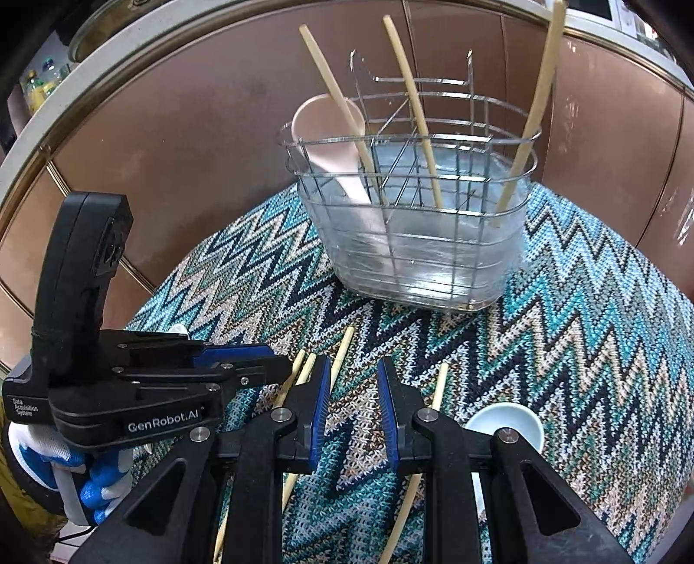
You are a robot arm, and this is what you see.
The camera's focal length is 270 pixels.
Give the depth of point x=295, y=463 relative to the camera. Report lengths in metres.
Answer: Somewhere near 0.064 meters.
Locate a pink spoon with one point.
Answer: x=335, y=148
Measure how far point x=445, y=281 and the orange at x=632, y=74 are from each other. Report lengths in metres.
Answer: I can't see the orange here.
